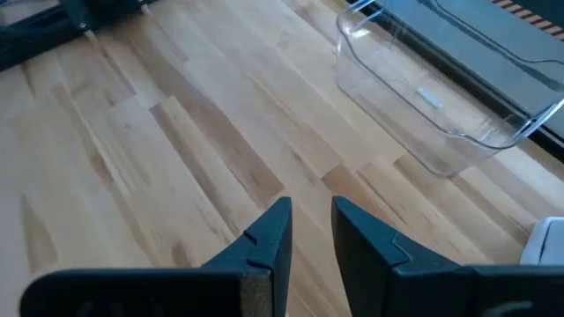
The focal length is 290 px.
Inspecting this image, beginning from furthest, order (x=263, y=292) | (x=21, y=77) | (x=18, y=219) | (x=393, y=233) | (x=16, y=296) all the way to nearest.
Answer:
(x=21, y=77) → (x=18, y=219) → (x=16, y=296) → (x=393, y=233) → (x=263, y=292)

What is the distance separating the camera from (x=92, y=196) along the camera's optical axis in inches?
14.77

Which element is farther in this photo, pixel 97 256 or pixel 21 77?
pixel 21 77

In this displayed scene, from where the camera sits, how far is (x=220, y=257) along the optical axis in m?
0.06

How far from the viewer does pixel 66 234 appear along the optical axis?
354mm

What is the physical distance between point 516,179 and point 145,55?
1.953 feet

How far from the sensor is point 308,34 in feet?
1.65

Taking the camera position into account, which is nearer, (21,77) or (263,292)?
(263,292)

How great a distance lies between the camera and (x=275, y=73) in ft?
1.52

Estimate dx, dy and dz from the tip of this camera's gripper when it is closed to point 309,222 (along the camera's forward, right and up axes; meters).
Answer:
(0.250, 0.018, -0.061)

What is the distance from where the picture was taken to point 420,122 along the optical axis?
16.53 inches

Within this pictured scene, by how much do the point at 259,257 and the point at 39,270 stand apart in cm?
41.4

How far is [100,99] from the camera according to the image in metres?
0.44

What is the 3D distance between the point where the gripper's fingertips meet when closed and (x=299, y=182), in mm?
273

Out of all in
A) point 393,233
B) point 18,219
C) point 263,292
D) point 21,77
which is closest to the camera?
point 263,292

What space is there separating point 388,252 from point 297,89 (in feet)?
1.33

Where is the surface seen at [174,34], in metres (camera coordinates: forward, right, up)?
(0.504, -0.202, 0.222)

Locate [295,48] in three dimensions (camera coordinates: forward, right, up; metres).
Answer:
(0.487, 0.014, 0.189)

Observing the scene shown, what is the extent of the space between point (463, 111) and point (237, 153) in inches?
13.50

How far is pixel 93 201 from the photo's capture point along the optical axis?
0.37 m

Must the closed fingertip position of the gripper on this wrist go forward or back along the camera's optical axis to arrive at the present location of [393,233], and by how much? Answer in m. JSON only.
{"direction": "back", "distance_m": 0.035}

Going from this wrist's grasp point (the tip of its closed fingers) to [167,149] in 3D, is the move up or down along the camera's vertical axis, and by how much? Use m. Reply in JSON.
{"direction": "up", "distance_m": 0.033}

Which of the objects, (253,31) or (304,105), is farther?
(253,31)

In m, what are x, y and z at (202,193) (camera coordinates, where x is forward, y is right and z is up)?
(0.376, -0.112, -0.045)

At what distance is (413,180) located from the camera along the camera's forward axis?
1.249ft

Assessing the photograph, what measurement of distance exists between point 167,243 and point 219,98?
0.734 ft

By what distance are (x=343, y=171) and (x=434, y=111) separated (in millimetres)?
175
